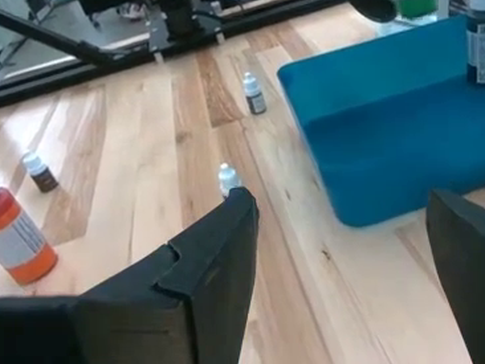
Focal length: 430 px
Should the small white-capped food-colouring bottle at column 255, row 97 go down or up in the frame in order to reach the blue plastic tray at column 394, row 156?
Down.
The small white-capped food-colouring bottle stays where it is. Does the blue plastic tray at column 394, row 156 need to be moved left or right to reach it?
Left.
Would you say the small white-capped food-colouring bottle is farther from the viewer than the blue plastic tray at column 394, row 156, or closer to the viewer?
Farther.
